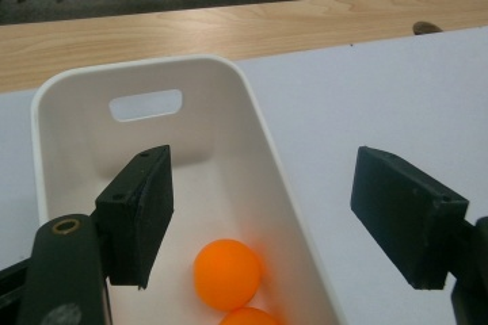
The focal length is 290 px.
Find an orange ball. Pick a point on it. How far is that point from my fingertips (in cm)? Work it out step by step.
Where the fingertips would meet: pixel (259, 179), depth ~ 11.2 cm
Orange ball: pixel (225, 264), depth ~ 17.0 cm
Forward = object depth - fingertip depth = 17.0 - 11.2 = 5.8 cm
Right of the fingertips ~ -1.4 cm
Down from the fingertips ~ 5.3 cm
Straight-line distance = sqrt(forward**2 + right**2 + down**2) = sqrt(5.8**2 + (-1.4)**2 + 5.3**2) = 8.0 cm
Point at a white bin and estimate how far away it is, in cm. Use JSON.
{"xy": [233, 205], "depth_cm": 21.6}
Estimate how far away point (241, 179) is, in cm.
18.6
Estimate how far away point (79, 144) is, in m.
0.17
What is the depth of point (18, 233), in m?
0.19
